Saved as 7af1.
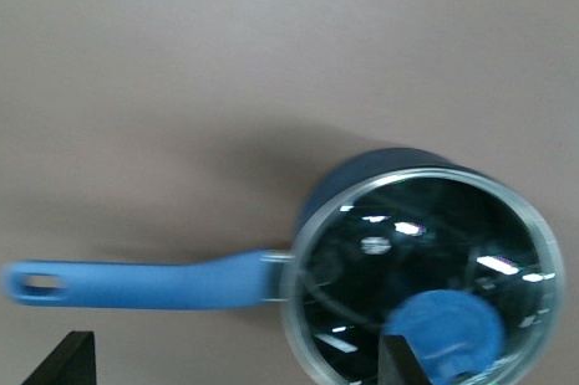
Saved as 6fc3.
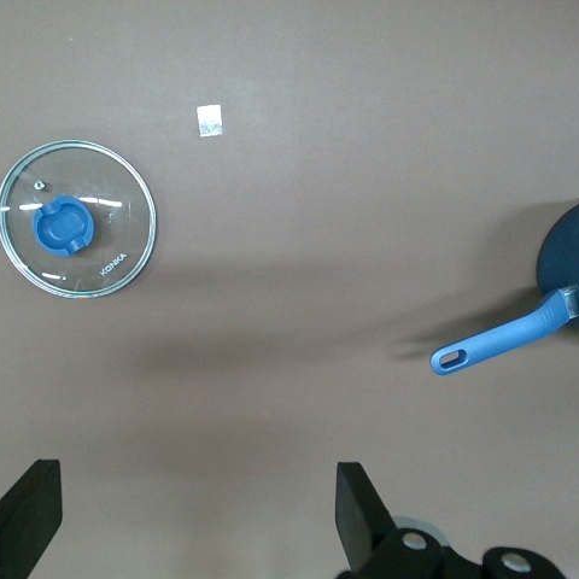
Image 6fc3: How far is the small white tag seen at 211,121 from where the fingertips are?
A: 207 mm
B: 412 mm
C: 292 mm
B
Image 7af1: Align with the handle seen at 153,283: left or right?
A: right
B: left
B
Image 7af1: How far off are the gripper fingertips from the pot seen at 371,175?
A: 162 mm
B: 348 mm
A
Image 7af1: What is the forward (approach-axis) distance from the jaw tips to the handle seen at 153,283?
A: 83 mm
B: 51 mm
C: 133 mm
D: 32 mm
C
